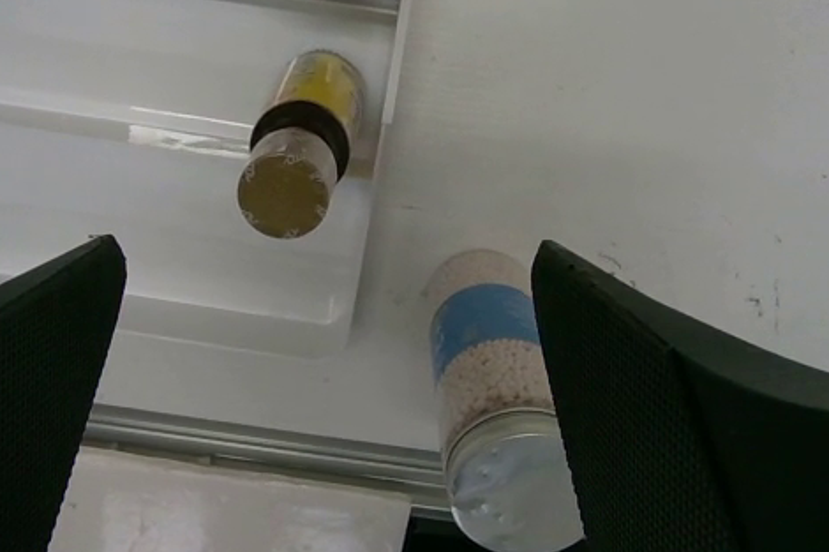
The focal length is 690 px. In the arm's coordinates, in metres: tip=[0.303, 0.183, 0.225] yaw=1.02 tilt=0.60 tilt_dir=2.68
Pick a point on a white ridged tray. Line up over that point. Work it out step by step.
White ridged tray: at (46, 80)
Spot straight below the gripper: (356, 139)
Offset right in the image: about -0.165 m
Offset up in the image: about 0.003 m
Image right, in the arm's axes = (cos(yaw), sin(yaw)) = (cos(1.02), sin(1.02)) = (0.523, 0.852)
Image up, in the arm's axes = (-sin(yaw), cos(yaw)) = (-0.852, 0.523)
Move = offset right * image right + offset up * image up = -0.165 * (0.523, 0.852) + 0.003 * (-0.852, 0.523) = (-0.089, -0.139) m
Target = tip + move = (0.303, 0.183) + (-0.089, -0.139) = (0.214, 0.044) m
Distance to move = sqrt((-0.089)^2 + (-0.139)^2) = 0.165 m
Already lined up (within 0.02 m)? 0.165 >= 0.02, so no
